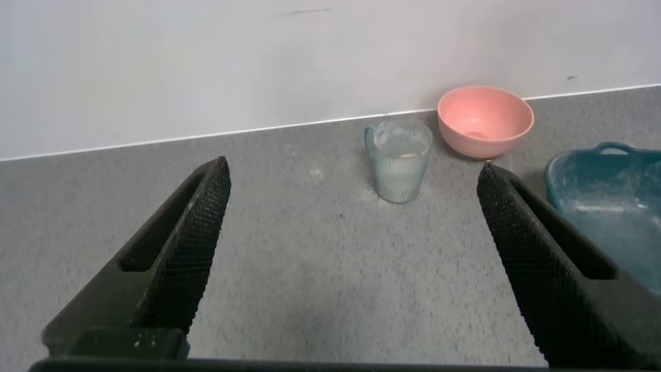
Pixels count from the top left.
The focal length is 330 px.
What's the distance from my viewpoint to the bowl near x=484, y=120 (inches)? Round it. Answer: 23 in
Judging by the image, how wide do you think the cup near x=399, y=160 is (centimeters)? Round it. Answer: 8 cm
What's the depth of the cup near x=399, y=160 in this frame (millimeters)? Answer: 452 mm
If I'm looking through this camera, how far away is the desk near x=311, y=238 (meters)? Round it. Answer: 0.50 m
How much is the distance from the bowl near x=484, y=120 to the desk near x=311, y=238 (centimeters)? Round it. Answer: 37 cm
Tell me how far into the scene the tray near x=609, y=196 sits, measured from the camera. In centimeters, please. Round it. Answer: 47 cm
